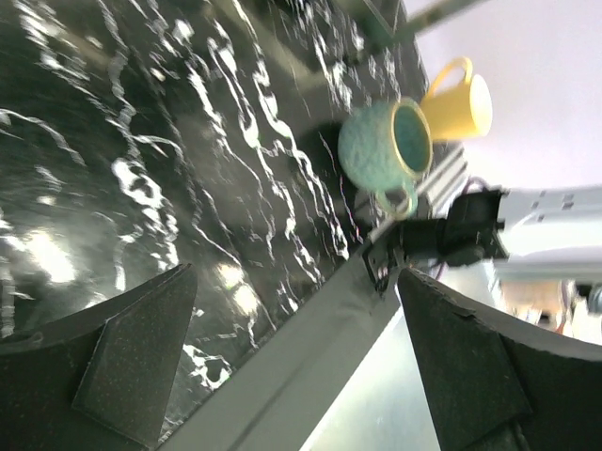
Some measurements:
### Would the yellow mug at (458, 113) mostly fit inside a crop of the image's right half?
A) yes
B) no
A) yes

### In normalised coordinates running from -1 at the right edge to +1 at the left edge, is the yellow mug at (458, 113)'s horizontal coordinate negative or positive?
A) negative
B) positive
A) negative

